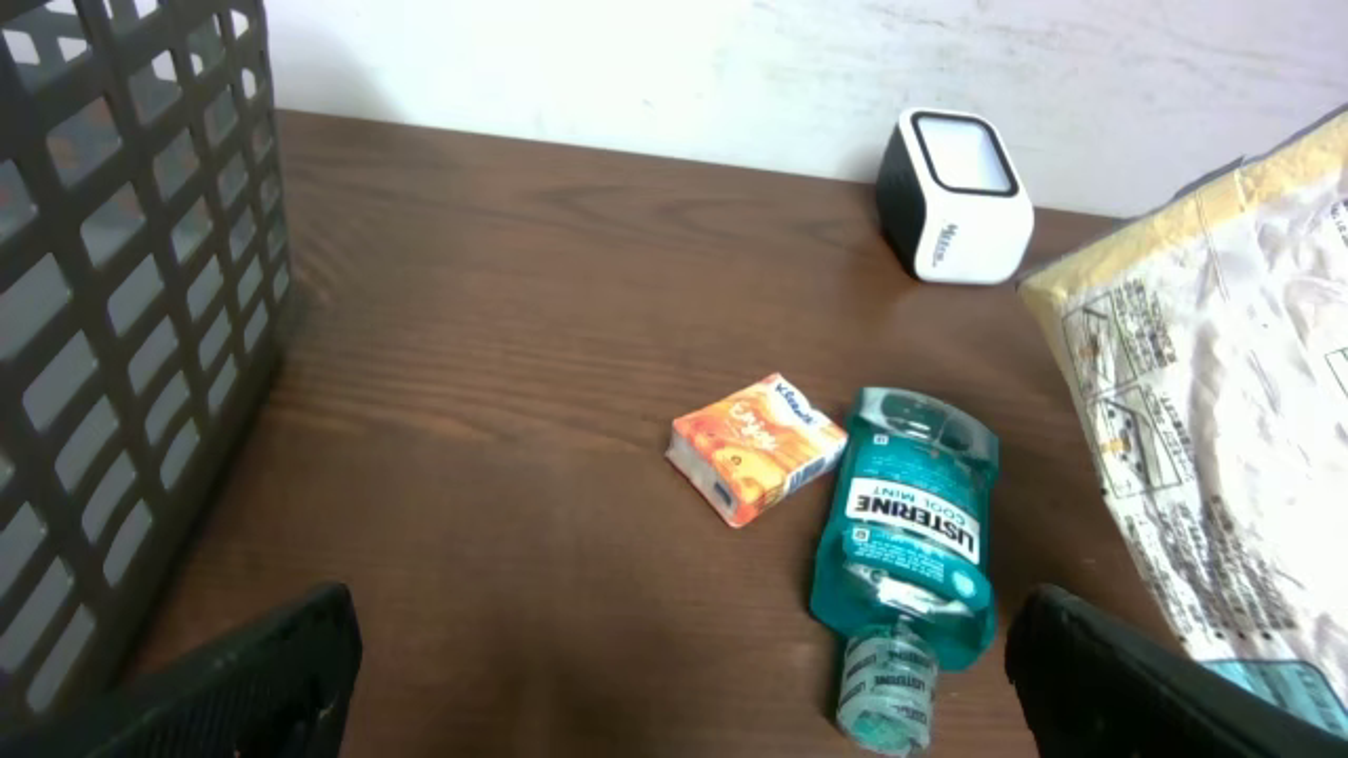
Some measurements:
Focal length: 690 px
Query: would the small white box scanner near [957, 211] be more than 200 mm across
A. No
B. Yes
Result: A.
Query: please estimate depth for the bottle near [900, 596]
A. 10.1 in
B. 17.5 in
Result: A.
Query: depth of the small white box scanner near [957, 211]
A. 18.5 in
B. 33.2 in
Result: A.
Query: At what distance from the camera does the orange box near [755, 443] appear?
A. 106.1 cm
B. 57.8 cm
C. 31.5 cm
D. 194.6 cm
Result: C.
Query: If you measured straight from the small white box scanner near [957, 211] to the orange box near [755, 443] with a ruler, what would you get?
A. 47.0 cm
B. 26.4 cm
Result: B.
